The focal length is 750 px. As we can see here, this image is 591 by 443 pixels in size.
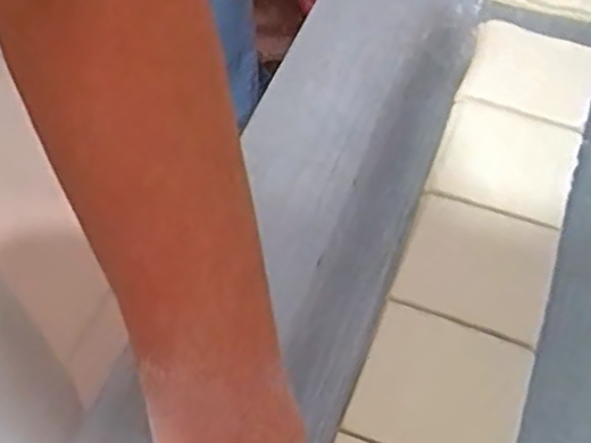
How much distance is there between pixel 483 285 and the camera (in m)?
0.409

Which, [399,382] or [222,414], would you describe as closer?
[222,414]

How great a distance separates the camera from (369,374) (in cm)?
39.0

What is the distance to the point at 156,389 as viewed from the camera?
299mm

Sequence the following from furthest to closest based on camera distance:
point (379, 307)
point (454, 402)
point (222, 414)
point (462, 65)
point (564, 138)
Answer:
point (462, 65), point (564, 138), point (379, 307), point (454, 402), point (222, 414)

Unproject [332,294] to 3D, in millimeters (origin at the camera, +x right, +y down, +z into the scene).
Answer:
(21, 41, 419)

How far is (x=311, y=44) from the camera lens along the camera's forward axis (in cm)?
53.5

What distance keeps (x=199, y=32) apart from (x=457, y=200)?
8.14 inches

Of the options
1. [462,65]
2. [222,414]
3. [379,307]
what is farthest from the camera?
[462,65]

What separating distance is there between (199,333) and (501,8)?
14.85 inches

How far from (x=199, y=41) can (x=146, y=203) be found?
6.9 cm

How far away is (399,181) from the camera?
1.519 ft

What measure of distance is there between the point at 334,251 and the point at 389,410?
101 millimetres

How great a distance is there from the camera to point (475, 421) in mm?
372

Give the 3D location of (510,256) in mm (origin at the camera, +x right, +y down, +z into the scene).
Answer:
(122, 20, 422)

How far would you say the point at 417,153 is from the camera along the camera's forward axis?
47.9 centimetres

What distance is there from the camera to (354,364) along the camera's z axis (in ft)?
1.308

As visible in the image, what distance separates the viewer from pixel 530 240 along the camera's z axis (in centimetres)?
43.1

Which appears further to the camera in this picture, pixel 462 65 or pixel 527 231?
pixel 462 65

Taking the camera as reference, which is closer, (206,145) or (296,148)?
(206,145)

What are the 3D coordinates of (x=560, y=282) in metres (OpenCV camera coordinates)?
(0.158, 0.036, 0.441)

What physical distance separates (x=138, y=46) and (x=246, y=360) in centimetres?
13.1

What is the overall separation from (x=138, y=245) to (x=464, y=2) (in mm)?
358
